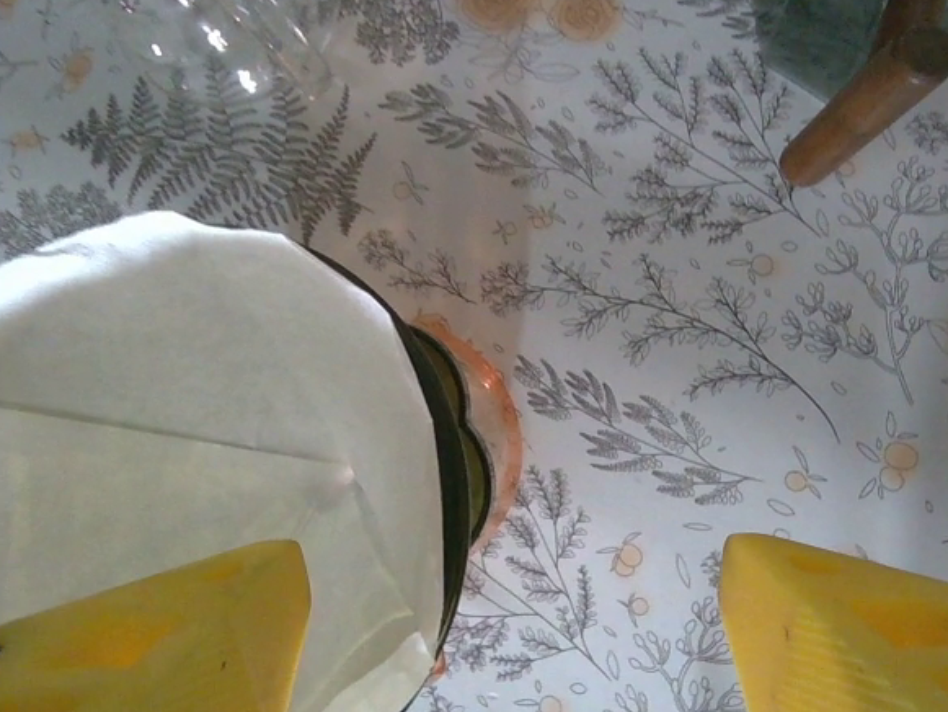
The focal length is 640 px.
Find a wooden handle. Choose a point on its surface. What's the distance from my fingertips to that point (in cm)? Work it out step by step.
Where the fingertips would meet: at (513, 567), depth: about 9.3 cm
Wooden handle: at (916, 62), depth: about 17.9 cm
Forward = object depth - fingertip depth = 17.9 - 9.3 = 8.6 cm
Right of the fingertips: about 11.5 cm
Down from the fingertips: about -11.0 cm
Total distance = sqrt(forward^2 + right^2 + down^2) = sqrt(8.6^2 + 11.5^2 + (-11.0)^2) = 18.1 cm
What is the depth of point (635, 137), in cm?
28.0
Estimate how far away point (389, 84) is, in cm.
29.5
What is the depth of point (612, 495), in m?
0.265
